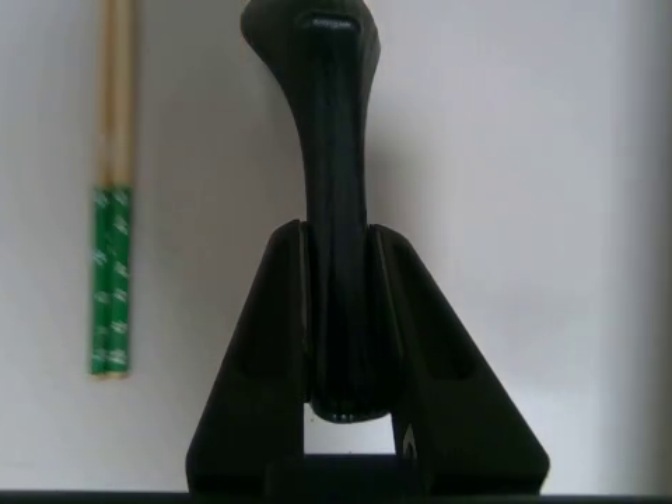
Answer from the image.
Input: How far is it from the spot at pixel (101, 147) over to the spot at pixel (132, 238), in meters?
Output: About 0.035 meters.
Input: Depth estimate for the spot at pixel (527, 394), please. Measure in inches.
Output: About 7.0 inches.
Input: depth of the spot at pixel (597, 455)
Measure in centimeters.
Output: About 18.2 centimeters.
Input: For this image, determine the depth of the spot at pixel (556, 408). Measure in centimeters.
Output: About 17.9 centimeters.
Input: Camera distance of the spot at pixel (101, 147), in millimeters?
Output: About 160 millimeters.
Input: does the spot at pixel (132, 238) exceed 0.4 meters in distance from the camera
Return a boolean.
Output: False
